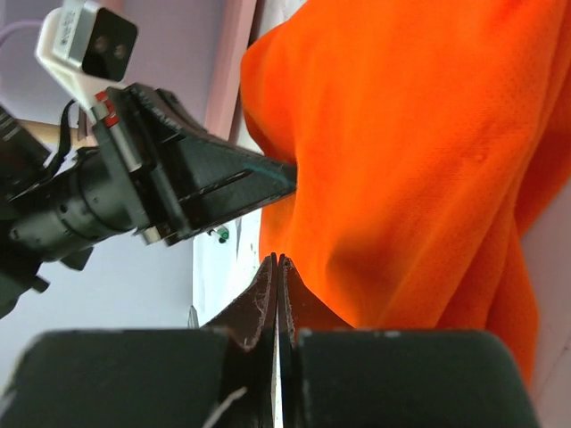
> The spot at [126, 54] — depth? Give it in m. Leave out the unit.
0.237
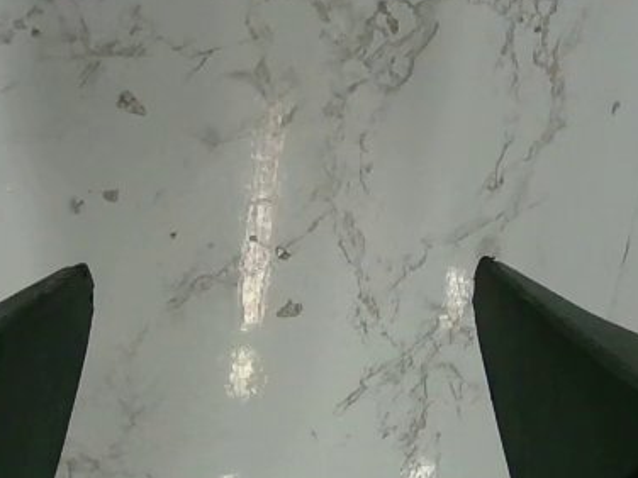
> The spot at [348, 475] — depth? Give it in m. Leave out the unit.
0.312
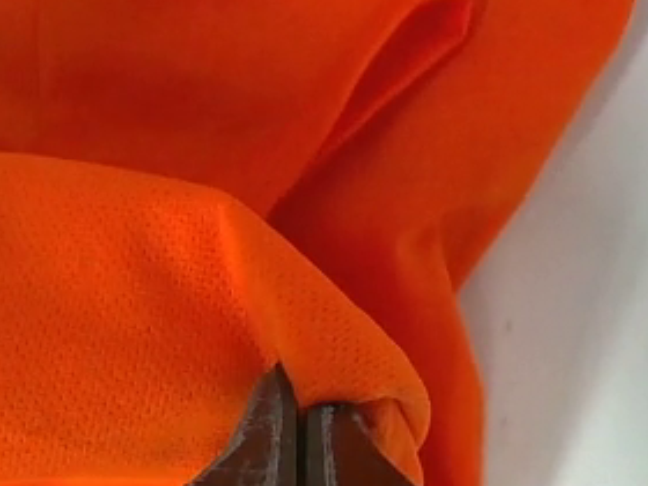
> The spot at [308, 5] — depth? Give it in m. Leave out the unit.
0.241
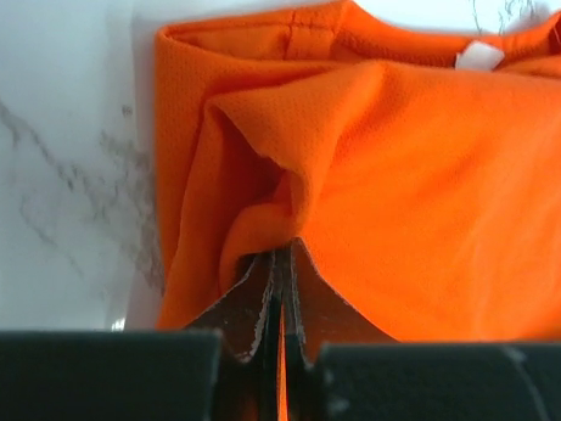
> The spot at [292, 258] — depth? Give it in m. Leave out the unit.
0.123
